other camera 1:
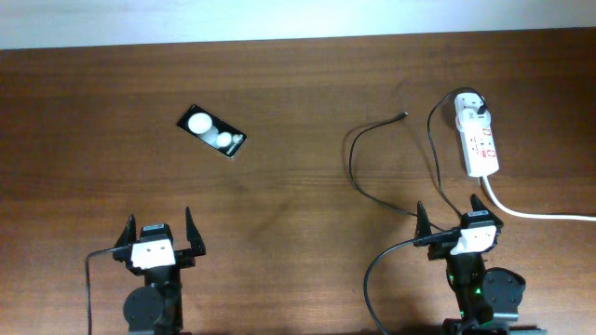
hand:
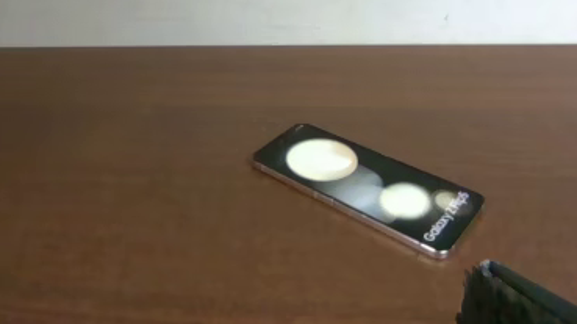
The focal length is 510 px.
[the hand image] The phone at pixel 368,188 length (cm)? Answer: 16.9cm
